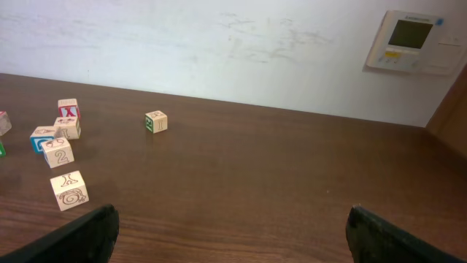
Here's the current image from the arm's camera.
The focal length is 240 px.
Prompt: In the photo, does the pale block at pixel <68, 185> appear to the left of the hand?
Response: yep

Prompt: Along the gripper's pointing direction, how far is the fingertip plane from the pale block at pixel <68, 185>? Roughly is fine.
Response: 6 inches

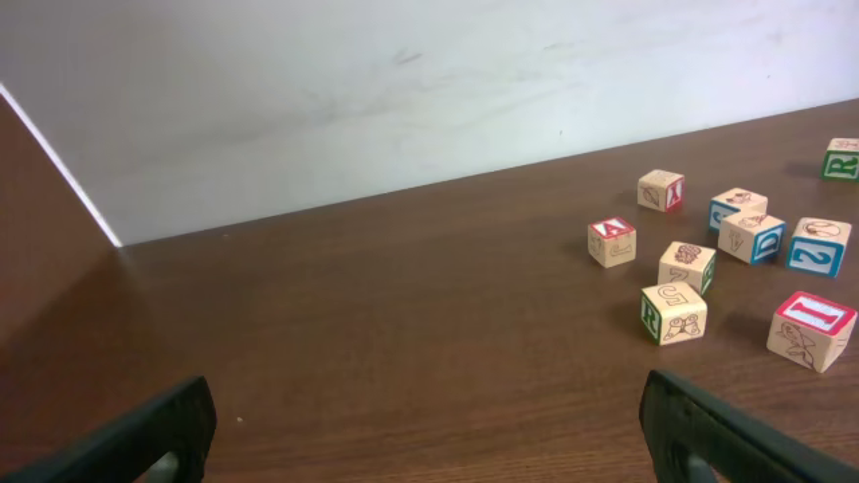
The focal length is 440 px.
Prompt: In the photo, does the cube at pixel <673, 302> appear to the left of the hand?
Response: nope

Prompt: Along the gripper's pointing direction, how far is the fingertip plane from the cube at pixel <673, 302>? Roughly is fine.
Response: 7 inches

